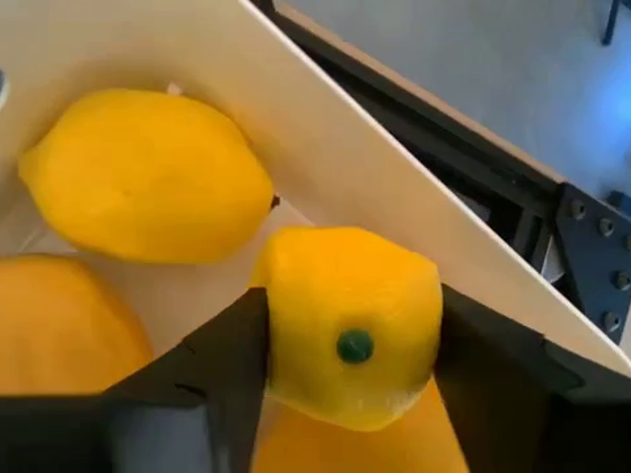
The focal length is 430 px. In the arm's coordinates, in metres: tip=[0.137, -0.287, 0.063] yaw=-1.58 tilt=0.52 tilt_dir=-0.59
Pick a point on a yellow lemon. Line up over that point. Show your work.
Yellow lemon: at (355, 334)
Where the gripper would land: (341, 308)
Offset right in the picture ≈ -0.007 m, after correcting for the viewing angle (in raw pixels, the point is right of the landing spot)
Offset up in the picture ≈ -0.002 m
Picture right, in the arm's axes = (cos(yaw), sin(yaw)) = (cos(-1.58), sin(-1.58)) = (-0.009, -1.000)
Picture up, in the arm's axes = (-sin(yaw), cos(yaw)) = (1.000, -0.009)
Move = offset right × picture right + offset up × picture up = -0.007 × (-0.009, -1.000) + (-0.002) × (1.000, -0.009) = (-0.002, 0.007) m
New position = tip + move = (0.137, -0.287) + (-0.002, 0.007) = (0.135, -0.280) m
Length of the move = √((-0.002)² + 0.007²) = 0.007 m
Lined up before the move (within 0.02 m)? 0.007 < 0.02, so yes
